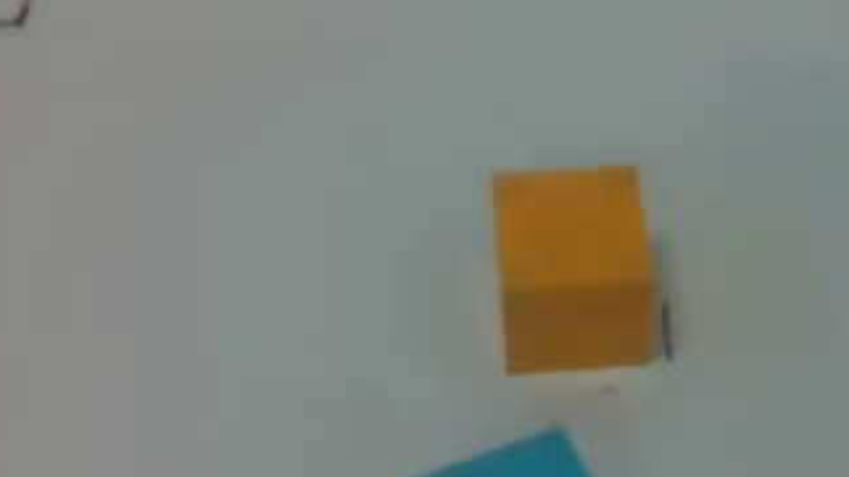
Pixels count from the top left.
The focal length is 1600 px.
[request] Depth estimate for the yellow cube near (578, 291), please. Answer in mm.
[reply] 418 mm
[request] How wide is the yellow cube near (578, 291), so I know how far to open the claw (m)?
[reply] 0.040 m
